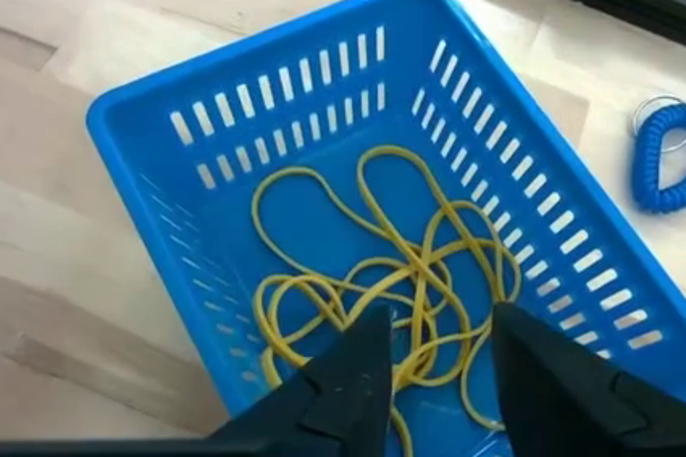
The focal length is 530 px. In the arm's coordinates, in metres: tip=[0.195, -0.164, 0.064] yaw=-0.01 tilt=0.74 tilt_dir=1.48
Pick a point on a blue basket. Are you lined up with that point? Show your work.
Blue basket: pixel (610, 272)
Spot straight below the gripper: (420, 375)
Error right in the image ≈ 0.057 m
Error up in the image ≈ 0.028 m
Image right, in the arm's axes = (cos(yaw), sin(yaw)) = (cos(-0.01), sin(-0.01)) = (1.000, -0.010)
Image up, in the arm's axes = (-sin(yaw), cos(yaw)) = (0.010, 1.000)
Move = error right * image right + error up * image up = 0.057 * (1.000, -0.010) + 0.028 * (0.010, 1.000) = (0.057, 0.027) m
New position = tip + move = (0.195, -0.164) + (0.057, 0.027) = (0.252, -0.137) m
Distance to move = sqrt(0.057^2 + 0.027^2) = 0.063 m
Lined up (within 0.02 m)? 0.063 >= 0.02, so no
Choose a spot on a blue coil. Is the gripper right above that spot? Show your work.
Blue coil: pixel (678, 160)
Spot straight below the gripper: (420, 375)
Error right in the image ≈ 0.112 m
Error up in the image ≈ 0.091 m
Image right, in the arm's axes = (cos(yaw), sin(yaw)) = (cos(-0.01), sin(-0.01)) = (1.000, -0.010)
Image up, in the arm's axes = (-sin(yaw), cos(yaw)) = (0.010, 1.000)
Move = error right * image right + error up * image up = 0.112 * (1.000, -0.010) + 0.091 * (0.010, 1.000) = (0.113, 0.090) m
New position = tip + move = (0.195, -0.164) + (0.113, 0.090) = (0.308, -0.074) m
Distance to move = sqrt(0.113^2 + 0.090^2) = 0.144 m
Lined up (within 0.02 m)? 0.144 >= 0.02, so no
